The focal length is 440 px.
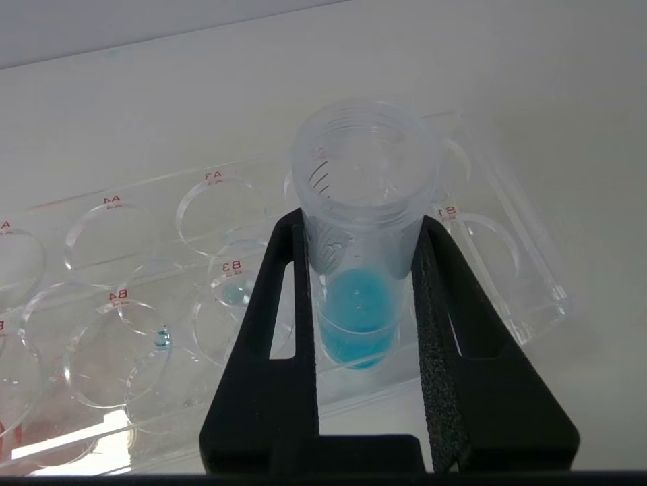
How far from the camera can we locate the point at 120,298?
0.699ft

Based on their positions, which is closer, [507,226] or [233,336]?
[233,336]

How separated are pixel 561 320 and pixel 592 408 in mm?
40

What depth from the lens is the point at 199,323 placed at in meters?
0.206

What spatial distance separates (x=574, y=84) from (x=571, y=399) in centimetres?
19.6

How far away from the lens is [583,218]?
0.231m

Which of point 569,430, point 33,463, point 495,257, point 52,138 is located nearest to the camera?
point 569,430

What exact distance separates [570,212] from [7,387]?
29.0 cm

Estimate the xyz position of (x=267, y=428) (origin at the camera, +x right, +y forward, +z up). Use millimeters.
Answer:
(-9, 68, -29)

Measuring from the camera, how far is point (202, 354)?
19.9cm

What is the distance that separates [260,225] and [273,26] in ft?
0.519

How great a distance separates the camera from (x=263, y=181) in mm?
244

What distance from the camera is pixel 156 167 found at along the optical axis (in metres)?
0.250

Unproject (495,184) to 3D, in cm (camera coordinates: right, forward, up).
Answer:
(9.5, 24.1, 3.2)

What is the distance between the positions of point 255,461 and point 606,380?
0.191m

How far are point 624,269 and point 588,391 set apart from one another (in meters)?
0.068

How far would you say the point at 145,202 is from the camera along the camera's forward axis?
0.786 feet

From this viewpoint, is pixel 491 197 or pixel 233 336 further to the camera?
pixel 491 197

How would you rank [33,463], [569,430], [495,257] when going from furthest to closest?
[495,257]
[33,463]
[569,430]

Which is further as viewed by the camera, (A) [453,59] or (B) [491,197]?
(A) [453,59]

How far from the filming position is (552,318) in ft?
0.678

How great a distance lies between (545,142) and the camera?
0.833 feet

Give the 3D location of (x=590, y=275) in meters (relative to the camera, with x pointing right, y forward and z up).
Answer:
(0.134, 0.217, -0.016)
